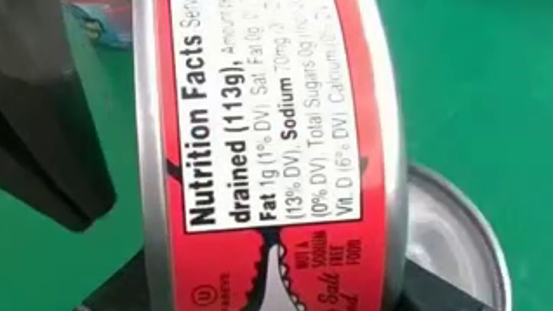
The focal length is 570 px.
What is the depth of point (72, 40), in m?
0.312
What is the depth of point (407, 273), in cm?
8.6
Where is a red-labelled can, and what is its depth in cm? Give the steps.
Location: (273, 146)
Edges: (142, 170), (404, 155)
Size in pixels = √((404 − 142)² + (170 − 155)²) = 262 px
Real size ≈ 3.3 cm
Distance = focal length × real size ÷ size in pixels = 570 × 3.3 ÷ 262 = 7.2 cm
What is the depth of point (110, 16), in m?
0.272
